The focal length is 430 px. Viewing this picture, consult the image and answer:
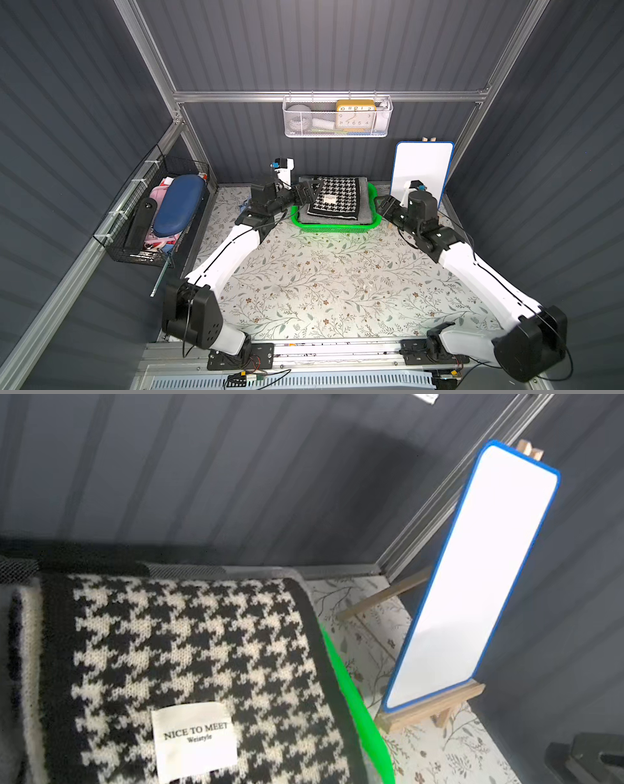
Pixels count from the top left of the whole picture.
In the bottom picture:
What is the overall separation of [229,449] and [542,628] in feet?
1.823

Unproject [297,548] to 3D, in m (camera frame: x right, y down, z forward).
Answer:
(-0.020, -0.062, 0.698)

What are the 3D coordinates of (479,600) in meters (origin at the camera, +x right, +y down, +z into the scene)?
(0.210, 0.013, 0.514)

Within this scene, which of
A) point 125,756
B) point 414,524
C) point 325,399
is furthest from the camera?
point 414,524

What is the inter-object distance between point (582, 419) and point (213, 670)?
650mm

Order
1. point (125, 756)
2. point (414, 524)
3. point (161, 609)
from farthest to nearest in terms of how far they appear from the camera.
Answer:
point (414, 524) → point (161, 609) → point (125, 756)

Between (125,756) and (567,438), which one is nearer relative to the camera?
(125,756)

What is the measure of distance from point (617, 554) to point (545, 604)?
0.423 feet

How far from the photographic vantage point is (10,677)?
0.907ft

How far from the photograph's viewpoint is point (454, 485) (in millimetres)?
755

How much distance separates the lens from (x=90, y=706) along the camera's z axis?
0.849ft

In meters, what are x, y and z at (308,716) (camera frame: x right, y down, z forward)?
(0.000, 0.089, 0.330)

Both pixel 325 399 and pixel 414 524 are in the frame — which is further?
pixel 414 524

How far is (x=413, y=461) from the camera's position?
2.195 feet

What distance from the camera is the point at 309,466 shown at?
1.844 ft

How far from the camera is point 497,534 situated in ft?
1.524

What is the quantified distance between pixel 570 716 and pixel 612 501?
1.064 feet

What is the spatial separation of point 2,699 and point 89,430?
22.4cm

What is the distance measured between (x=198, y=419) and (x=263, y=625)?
21.8cm

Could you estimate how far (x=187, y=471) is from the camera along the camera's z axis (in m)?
0.475

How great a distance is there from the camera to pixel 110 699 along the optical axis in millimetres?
268

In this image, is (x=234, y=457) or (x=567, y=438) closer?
(x=234, y=457)

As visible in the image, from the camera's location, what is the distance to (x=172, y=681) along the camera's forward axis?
29.0cm
